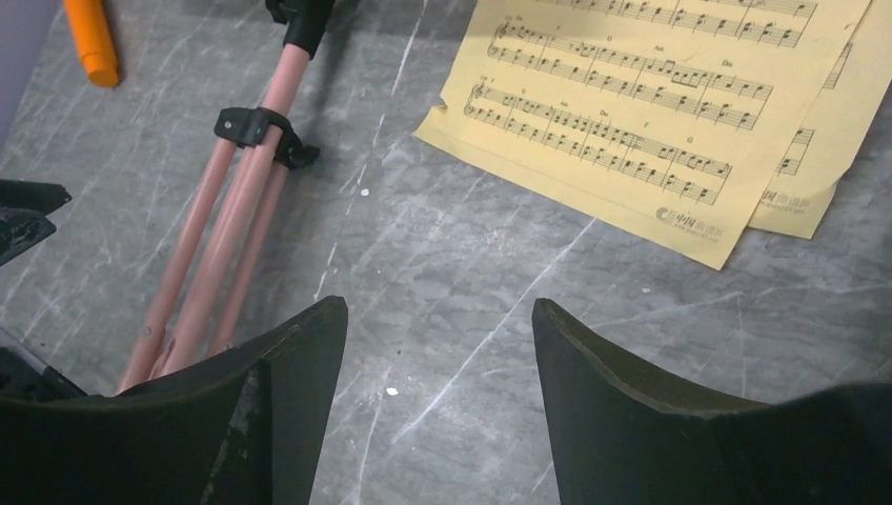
The pink stand leg at x=270, y=195 or the sheet at x=633, y=102: which one is nearer the fingertips?
The sheet, it's closer.
How much lateral travel brings the tool tip in line with the pink pole at x=243, y=195?
139 mm to the left.
Give me the depth of the pink pole at x=243, y=195.
The pink pole at x=243, y=195 sits about 311 mm away.
